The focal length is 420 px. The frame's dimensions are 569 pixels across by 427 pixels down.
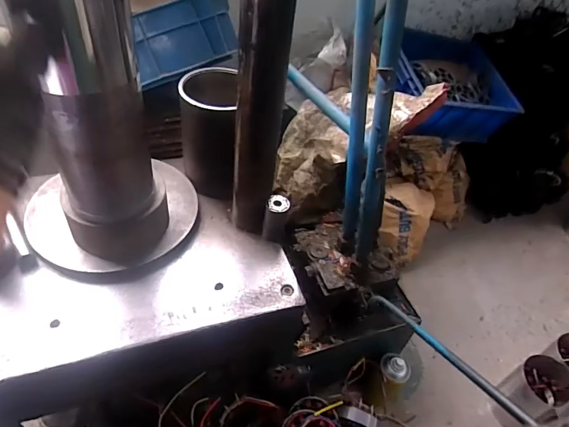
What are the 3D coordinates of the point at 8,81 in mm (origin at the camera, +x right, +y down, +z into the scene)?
(-201, -96, 304)

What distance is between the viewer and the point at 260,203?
672 mm

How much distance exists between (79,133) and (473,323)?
110.3cm

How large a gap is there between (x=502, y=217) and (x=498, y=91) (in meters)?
0.433

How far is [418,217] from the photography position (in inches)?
46.95

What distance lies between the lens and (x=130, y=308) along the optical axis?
0.592 metres

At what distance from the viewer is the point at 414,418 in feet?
3.167

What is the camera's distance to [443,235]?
1348 mm

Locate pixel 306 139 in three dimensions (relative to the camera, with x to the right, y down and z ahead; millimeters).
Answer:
(46, -158, 910)

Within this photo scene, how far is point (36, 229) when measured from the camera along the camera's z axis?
0.641m

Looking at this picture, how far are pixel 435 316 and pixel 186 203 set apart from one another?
0.810 m

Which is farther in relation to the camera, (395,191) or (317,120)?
(395,191)

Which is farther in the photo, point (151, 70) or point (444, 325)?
point (444, 325)

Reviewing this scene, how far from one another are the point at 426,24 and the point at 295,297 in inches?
41.29

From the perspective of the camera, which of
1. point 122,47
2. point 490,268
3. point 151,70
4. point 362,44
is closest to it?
point 122,47

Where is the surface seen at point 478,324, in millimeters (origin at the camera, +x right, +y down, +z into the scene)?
(538, 308, 1179)

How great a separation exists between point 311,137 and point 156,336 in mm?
533

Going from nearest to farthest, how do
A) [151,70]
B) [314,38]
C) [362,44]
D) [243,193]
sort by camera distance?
[362,44]
[243,193]
[151,70]
[314,38]

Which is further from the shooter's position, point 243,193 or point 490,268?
point 490,268

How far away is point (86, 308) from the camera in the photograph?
0.588 meters

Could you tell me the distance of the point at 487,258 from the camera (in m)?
1.302

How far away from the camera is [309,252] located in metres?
0.809

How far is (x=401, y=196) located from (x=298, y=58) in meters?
0.484
